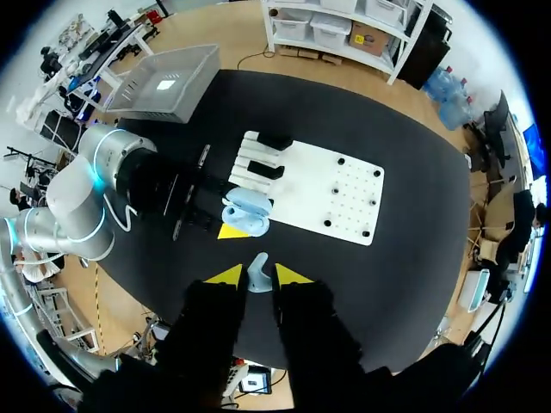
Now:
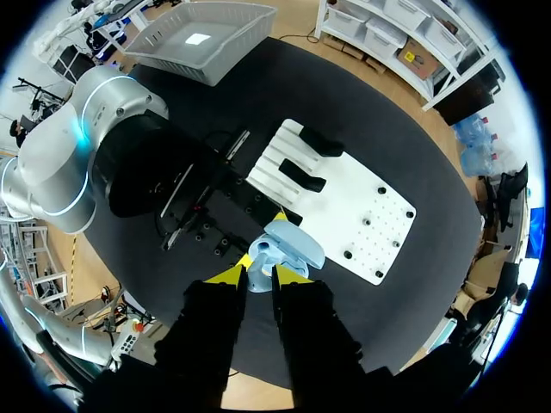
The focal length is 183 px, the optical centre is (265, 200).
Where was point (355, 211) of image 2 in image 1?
[322, 184]
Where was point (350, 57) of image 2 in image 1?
[307, 59]
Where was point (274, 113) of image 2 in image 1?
[236, 129]
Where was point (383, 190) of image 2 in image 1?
[342, 161]
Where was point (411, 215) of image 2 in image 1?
[379, 173]
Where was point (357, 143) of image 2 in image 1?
[309, 131]
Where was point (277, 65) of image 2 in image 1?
[231, 91]
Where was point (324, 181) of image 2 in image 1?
[283, 167]
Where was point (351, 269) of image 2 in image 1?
[336, 236]
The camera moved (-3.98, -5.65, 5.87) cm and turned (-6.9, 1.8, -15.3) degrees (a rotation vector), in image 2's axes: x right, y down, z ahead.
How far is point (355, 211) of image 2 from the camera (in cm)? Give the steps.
In image 1: (322, 184)
Lens distortion: too large to triangulate
Depth by eye ~ 26.4 cm
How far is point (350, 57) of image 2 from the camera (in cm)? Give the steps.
In image 1: (307, 59)
Lens distortion: too large to triangulate
Depth by eye ~ 105.6 cm
